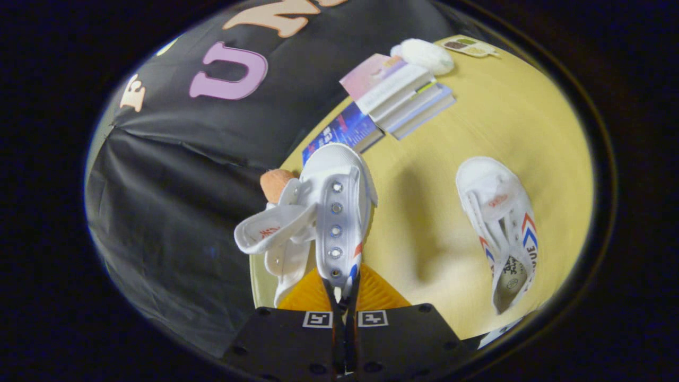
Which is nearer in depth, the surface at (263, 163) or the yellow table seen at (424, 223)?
the yellow table seen at (424, 223)
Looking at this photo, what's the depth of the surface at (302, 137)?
29.9in
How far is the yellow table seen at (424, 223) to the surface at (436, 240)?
1.6in
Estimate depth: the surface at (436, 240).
9.5in
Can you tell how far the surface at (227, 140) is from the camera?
25.7in
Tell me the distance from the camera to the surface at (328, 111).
25.8in
